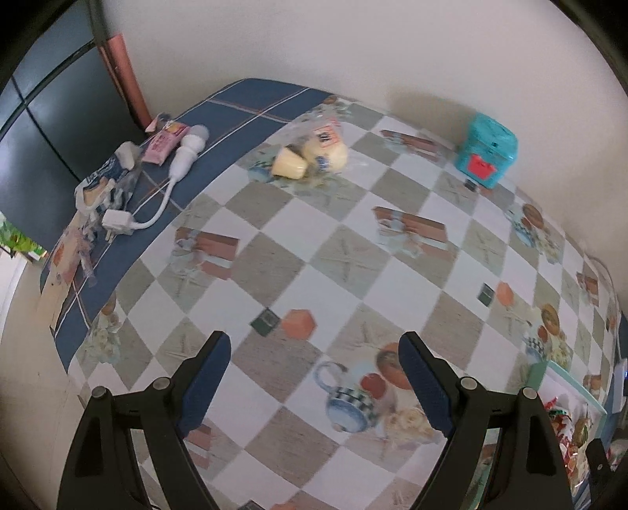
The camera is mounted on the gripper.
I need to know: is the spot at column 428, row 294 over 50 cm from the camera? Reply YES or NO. NO.
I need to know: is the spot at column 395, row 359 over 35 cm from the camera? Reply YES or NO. NO.
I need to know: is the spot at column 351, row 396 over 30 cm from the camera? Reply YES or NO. NO.
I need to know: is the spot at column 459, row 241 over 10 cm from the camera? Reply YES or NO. YES.
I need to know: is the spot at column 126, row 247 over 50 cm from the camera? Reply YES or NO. NO.
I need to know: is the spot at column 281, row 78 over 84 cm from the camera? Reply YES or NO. NO.
